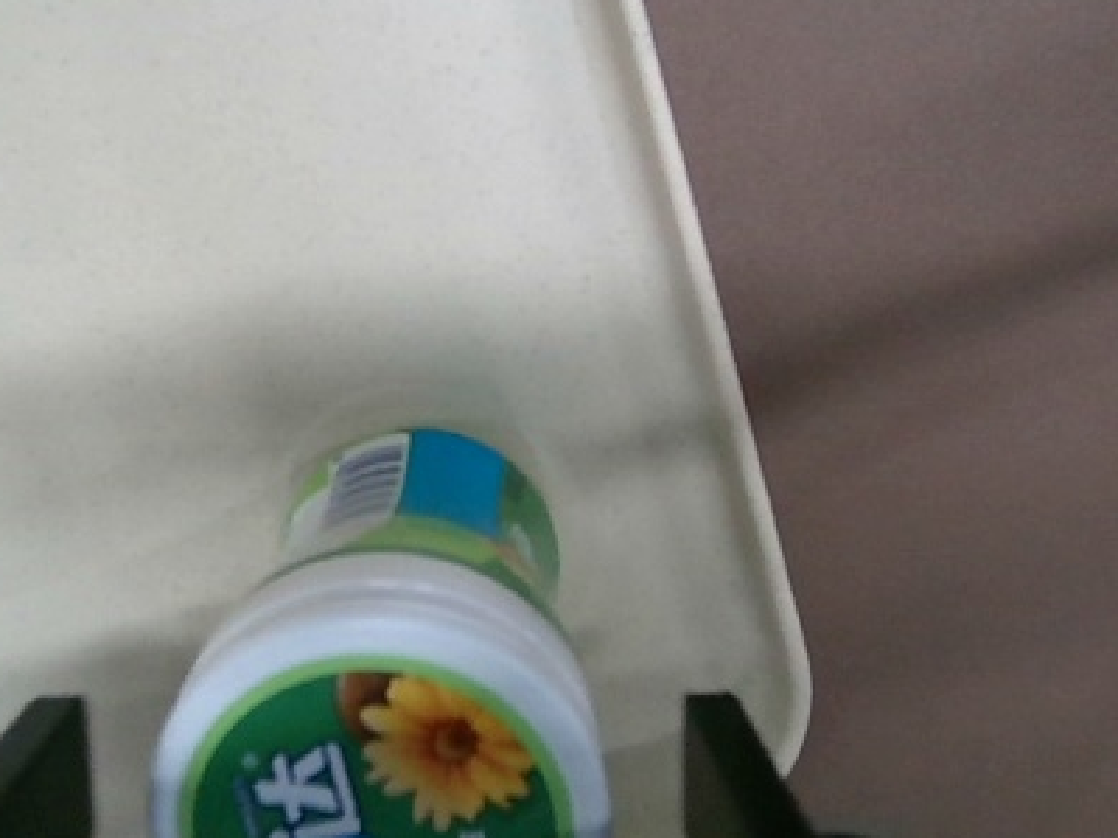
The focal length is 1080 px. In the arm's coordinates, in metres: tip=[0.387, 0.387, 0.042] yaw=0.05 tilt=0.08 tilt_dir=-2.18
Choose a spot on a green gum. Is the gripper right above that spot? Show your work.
Green gum: pixel (382, 788)
Spot straight below the gripper: (395, 711)
Offset right in the image ≈ 0.002 m
Offset up in the image ≈ 0.010 m, after correcting for the viewing angle (in raw pixels, the point is below the landing spot)
Image right, in the arm's axes = (cos(yaw), sin(yaw)) = (cos(0.05), sin(0.05)) = (0.999, 0.050)
Image up, in the arm's axes = (-sin(yaw), cos(yaw)) = (-0.050, 0.999)
Move = offset right · image right + offset up · image up = 0.002 · (0.999, 0.050) + 0.010 · (-0.050, 0.999) = (0.001, 0.010) m
Target = tip + move = (0.387, 0.387) + (0.001, 0.010) = (0.388, 0.397) m
Distance to move = √(0.001² + 0.010²) = 0.010 m
Lined up (within 0.02 m)? 0.010 < 0.02, so yes
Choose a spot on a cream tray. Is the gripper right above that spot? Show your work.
Cream tray: pixel (256, 88)
Spot straight below the gripper: (395, 711)
Offset right in the image ≈ -0.027 m
Offset up in the image ≈ 0.089 m
Image right, in the arm's axes = (cos(yaw), sin(yaw)) = (cos(0.05), sin(0.05)) = (0.999, 0.050)
Image up, in the arm's axes = (-sin(yaw), cos(yaw)) = (-0.050, 0.999)
Move = offset right · image right + offset up · image up = -0.027 · (0.999, 0.050) + 0.089 · (-0.050, 0.999) = (-0.031, 0.088) m
Target = tip + move = (0.387, 0.387) + (-0.031, 0.088) = (0.356, 0.475) m
Distance to move = √((-0.031)² + 0.088²) = 0.093 m
Lined up (within 0.02 m)? 0.093 ≥ 0.02, so no
